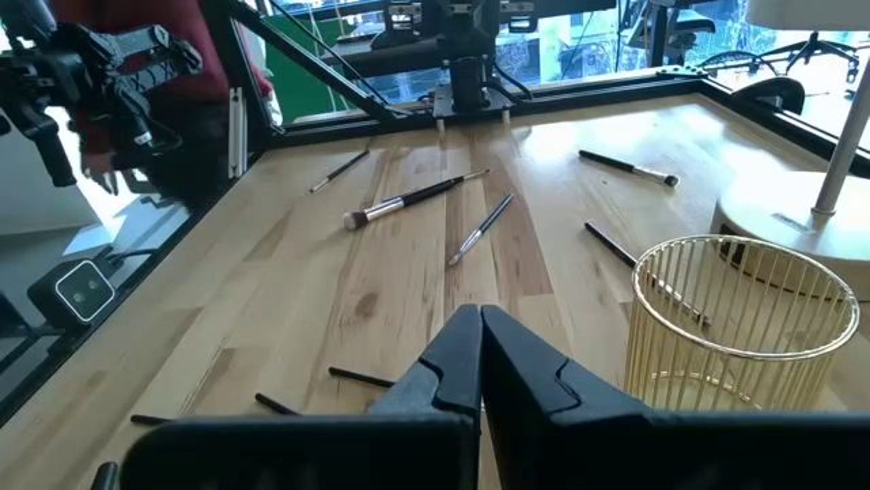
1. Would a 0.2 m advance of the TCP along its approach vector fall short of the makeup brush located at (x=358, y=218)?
Yes
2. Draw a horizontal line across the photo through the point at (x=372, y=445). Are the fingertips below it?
No
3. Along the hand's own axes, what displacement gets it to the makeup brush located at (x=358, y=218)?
Left by 0.103 m / down by 0.084 m / forward by 0.364 m
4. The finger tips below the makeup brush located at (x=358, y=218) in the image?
Yes
